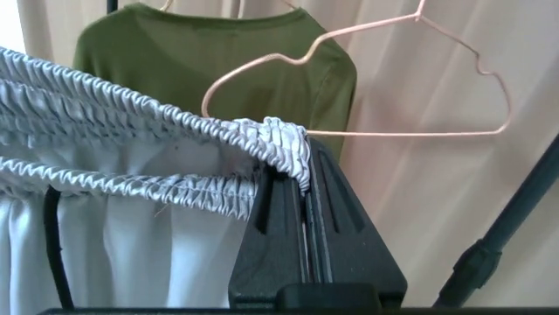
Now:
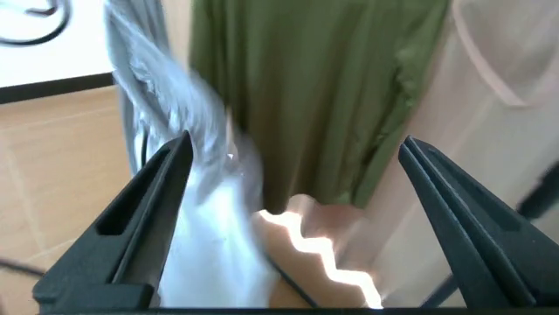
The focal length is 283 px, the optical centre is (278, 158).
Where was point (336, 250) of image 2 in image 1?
out of view
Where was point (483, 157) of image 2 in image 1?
[396, 222]
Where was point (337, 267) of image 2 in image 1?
out of view
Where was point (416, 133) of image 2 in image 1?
hidden
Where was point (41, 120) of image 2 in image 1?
out of view
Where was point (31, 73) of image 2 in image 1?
out of view
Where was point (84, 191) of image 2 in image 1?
out of view
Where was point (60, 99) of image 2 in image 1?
out of view
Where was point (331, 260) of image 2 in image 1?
out of view
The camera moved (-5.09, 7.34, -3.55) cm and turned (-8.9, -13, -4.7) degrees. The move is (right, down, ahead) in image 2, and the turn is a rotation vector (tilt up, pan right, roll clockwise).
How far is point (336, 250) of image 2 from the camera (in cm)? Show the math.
Match in image 1: out of view, so can't triangulate
Estimated depth: about 97.2 cm
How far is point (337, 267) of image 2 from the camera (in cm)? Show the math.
Match in image 1: out of view, so can't triangulate
Estimated depth: about 95.3 cm
